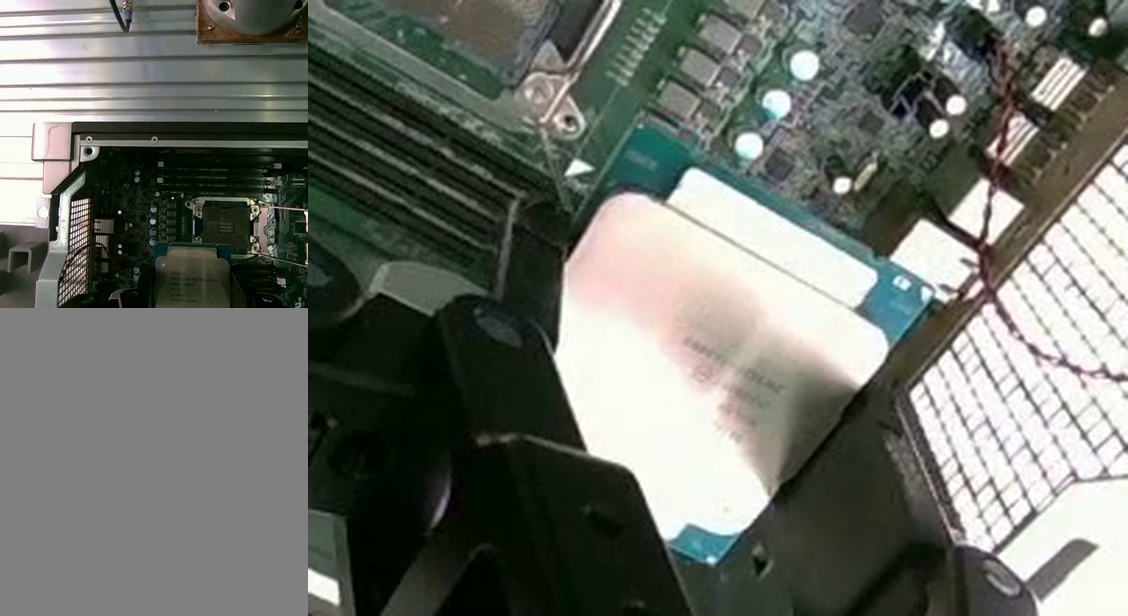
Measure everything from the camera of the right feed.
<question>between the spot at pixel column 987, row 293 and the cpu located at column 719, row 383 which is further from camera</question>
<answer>The spot at pixel column 987, row 293</answer>
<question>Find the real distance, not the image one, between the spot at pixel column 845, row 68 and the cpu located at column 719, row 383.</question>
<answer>184 mm</answer>
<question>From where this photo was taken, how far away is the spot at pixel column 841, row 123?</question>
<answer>319 mm</answer>
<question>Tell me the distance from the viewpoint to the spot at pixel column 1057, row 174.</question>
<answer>306 mm</answer>
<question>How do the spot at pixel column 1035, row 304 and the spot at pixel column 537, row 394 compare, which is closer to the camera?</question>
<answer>The spot at pixel column 537, row 394</answer>
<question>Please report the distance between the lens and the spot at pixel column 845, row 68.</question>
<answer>312 mm</answer>
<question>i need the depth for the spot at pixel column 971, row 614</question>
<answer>112 mm</answer>
